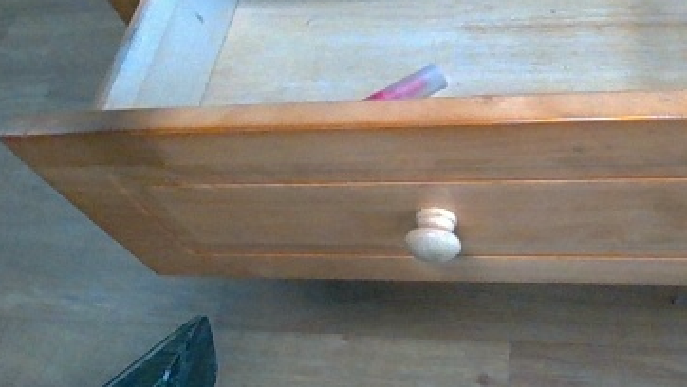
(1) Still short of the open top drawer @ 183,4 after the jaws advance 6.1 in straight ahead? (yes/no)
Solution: Yes
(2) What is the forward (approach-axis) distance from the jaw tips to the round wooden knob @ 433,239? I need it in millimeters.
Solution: 204
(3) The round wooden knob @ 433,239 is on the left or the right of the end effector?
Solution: left
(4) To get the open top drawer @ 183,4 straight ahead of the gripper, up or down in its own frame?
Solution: down
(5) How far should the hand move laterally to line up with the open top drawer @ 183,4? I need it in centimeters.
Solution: 16.3 left
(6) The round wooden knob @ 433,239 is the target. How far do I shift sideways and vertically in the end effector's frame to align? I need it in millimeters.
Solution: 15 left, 130 down
